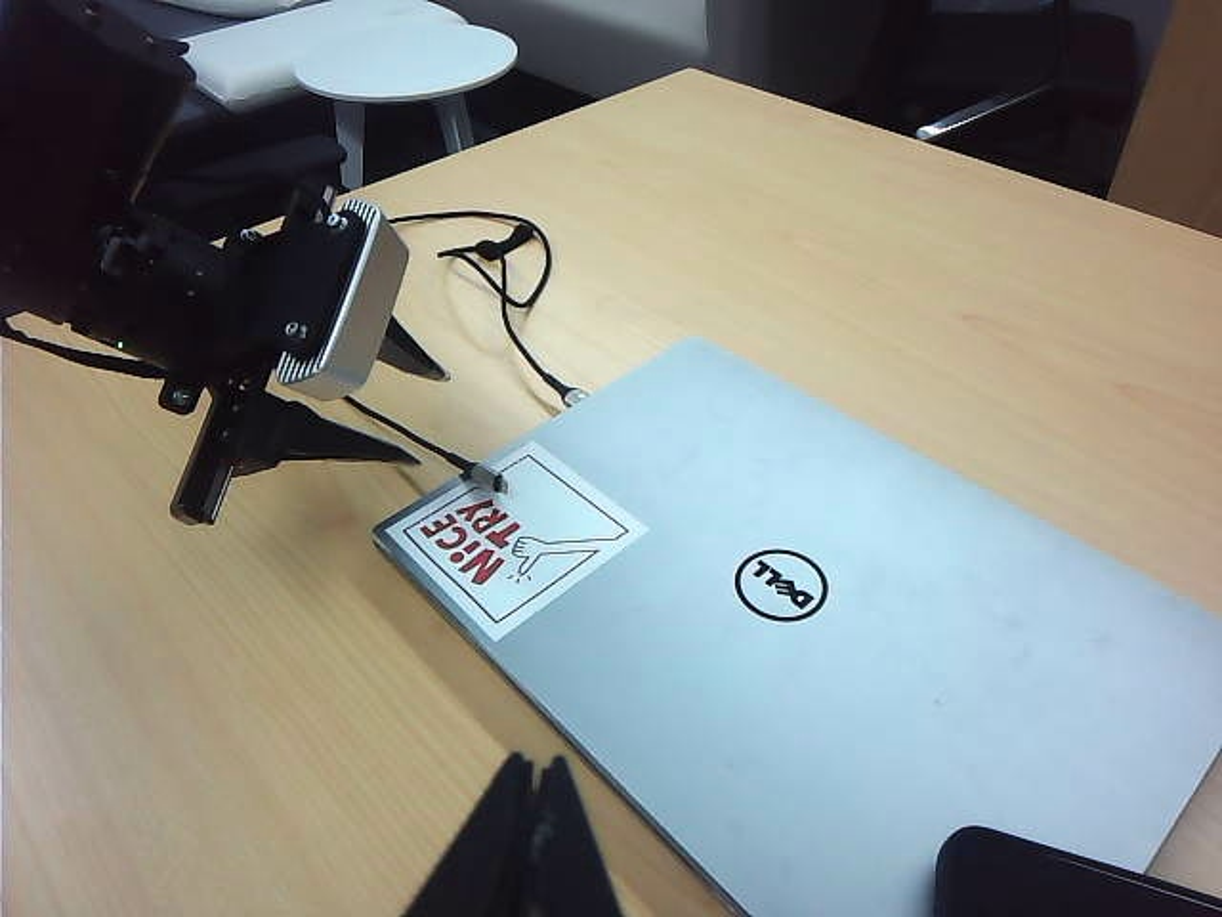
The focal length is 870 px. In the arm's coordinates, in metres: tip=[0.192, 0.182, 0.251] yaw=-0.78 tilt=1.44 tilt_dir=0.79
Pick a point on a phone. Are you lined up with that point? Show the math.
Phone: at (1070, 877)
Going straight down, the gripper lands: below the image
Error right in the image ≈ 0.150 m
Error up in the image ≈ 0.083 m
Image right, in the arm's axes = (cos(yaw), sin(yaw)) = (cos(-0.78), sin(-0.78)) = (0.711, -0.703)
Image up, in the arm's axes = (-sin(yaw), cos(yaw)) = (0.703, 0.711)
Move = error right * image right + error up * image up = 0.150 * (0.711, -0.703) + 0.083 * (0.703, 0.711) = (0.165, -0.046) m
Goal = tip + move = (0.192, 0.182) + (0.165, -0.046) = (0.357, 0.136) m
Distance to move = sqrt(0.165^2 + (-0.046)^2) = 0.171 m
Lined up (within 0.02 m)? 0.171 >= 0.02, so no
